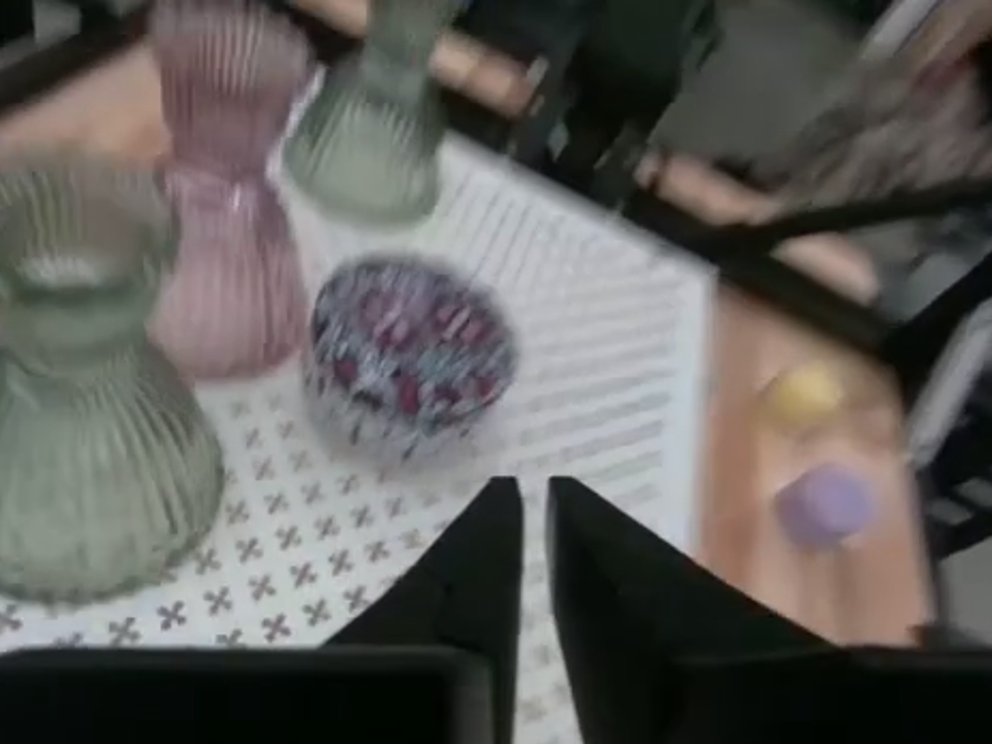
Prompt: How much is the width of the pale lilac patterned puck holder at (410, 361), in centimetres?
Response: roughly 5.4 cm

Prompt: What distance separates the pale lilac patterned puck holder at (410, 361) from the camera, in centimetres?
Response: roughly 19.1 cm

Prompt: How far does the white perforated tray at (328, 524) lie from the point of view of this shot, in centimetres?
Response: roughly 19.7 cm

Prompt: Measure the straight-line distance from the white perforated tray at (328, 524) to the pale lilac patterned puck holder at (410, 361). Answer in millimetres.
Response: roughly 52 mm

